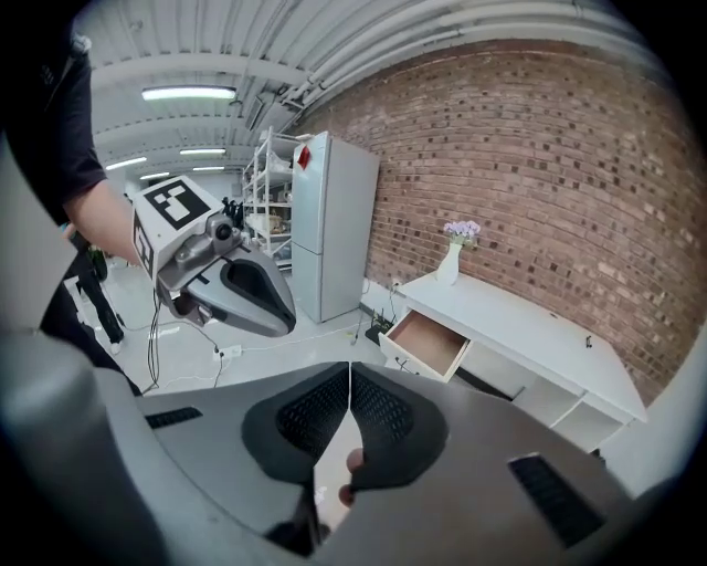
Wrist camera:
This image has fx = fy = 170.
Taking the surface at (403, 334) as the closer one, how much farther is the surface at (319, 301) in feet? Roughly is fine. Just the number. Answer: 2
